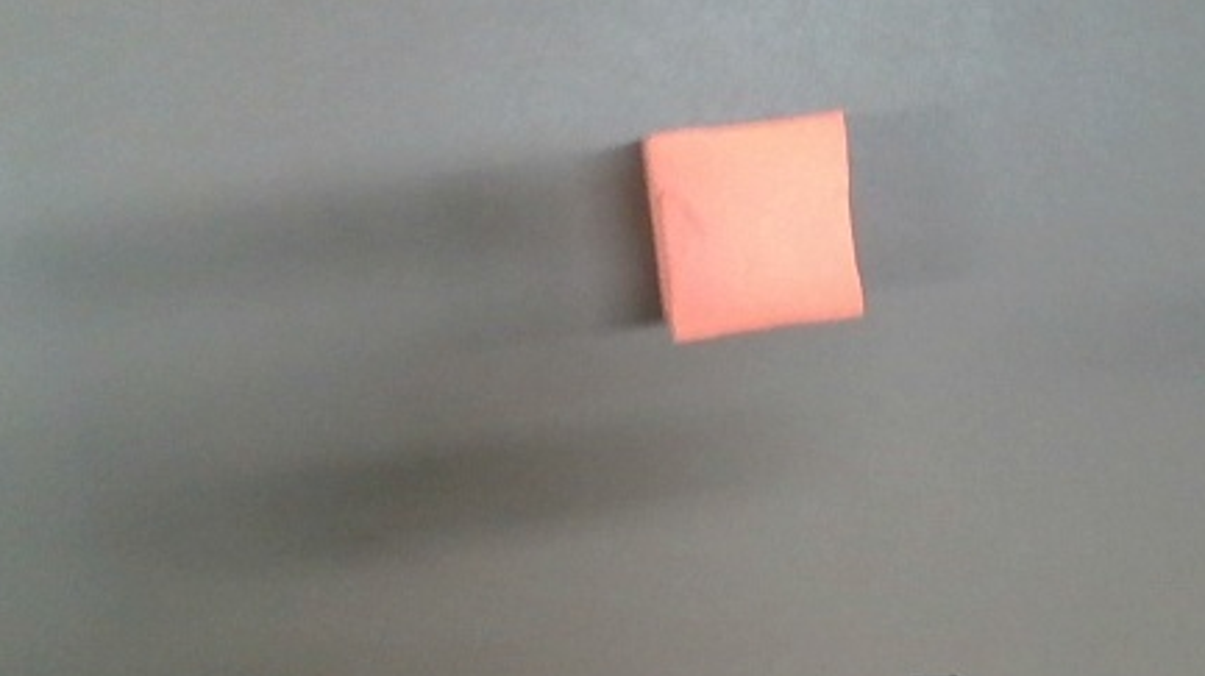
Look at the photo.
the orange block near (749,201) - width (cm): 6.0
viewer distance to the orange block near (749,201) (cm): 33.0
